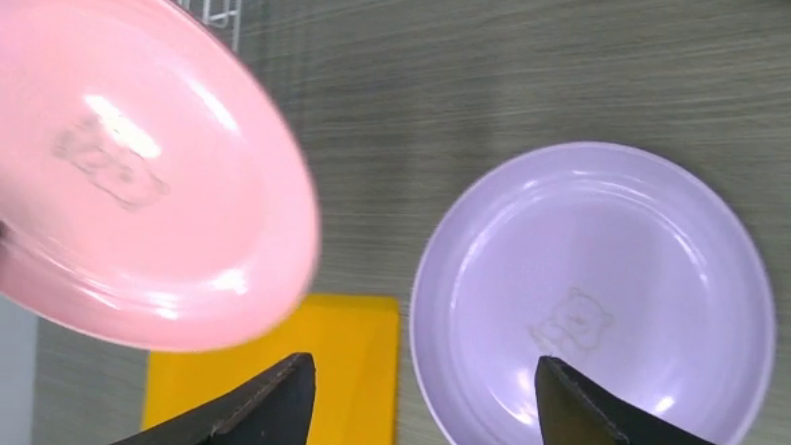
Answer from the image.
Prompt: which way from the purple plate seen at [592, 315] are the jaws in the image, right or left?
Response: Left.

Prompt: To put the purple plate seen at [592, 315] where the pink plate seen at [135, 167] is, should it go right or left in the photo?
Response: Left.

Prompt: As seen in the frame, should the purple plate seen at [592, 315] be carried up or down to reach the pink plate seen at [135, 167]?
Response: Up.

